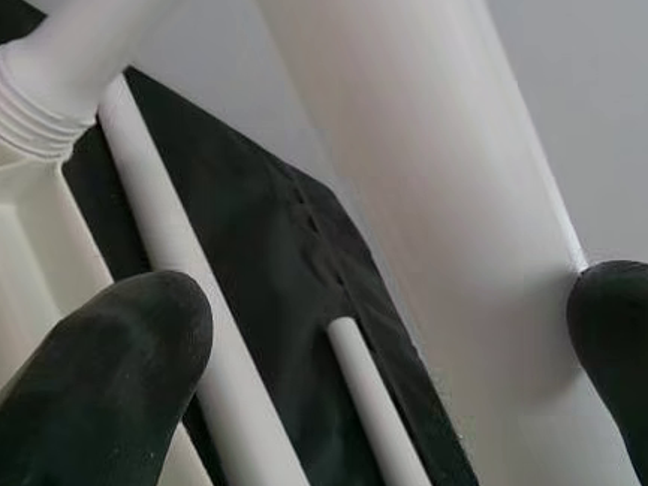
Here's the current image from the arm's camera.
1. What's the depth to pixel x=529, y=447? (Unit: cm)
approximately 10 cm
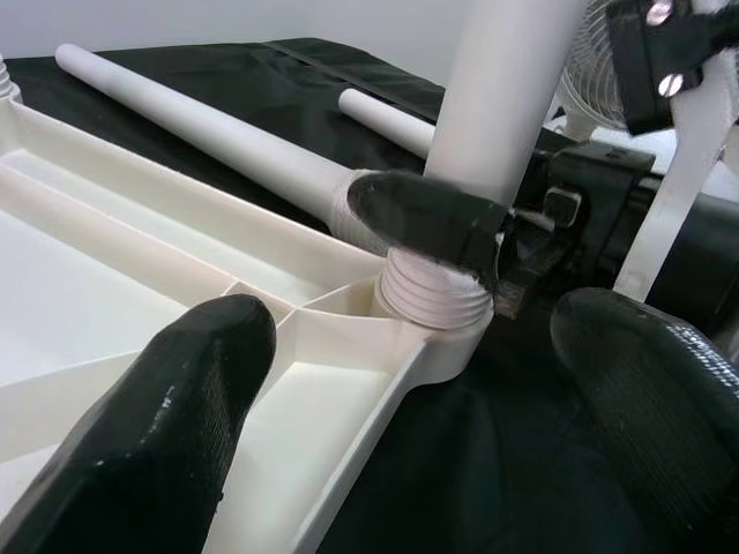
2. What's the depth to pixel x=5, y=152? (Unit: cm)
approximately 28 cm
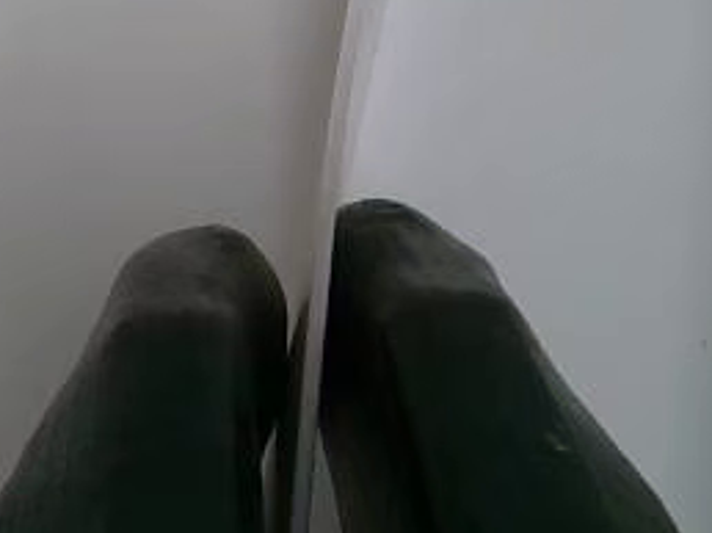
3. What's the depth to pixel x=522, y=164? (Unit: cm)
approximately 13 cm
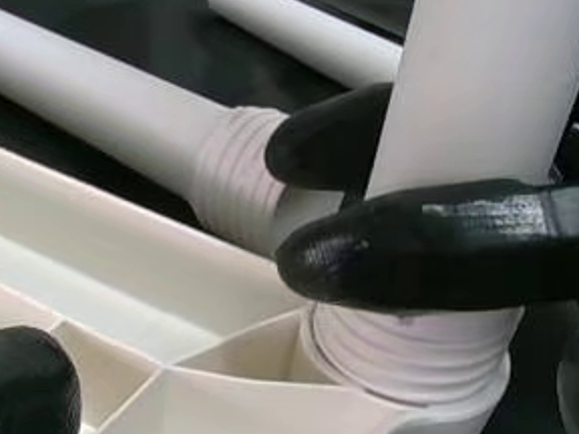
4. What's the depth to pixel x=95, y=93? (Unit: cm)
approximately 29 cm
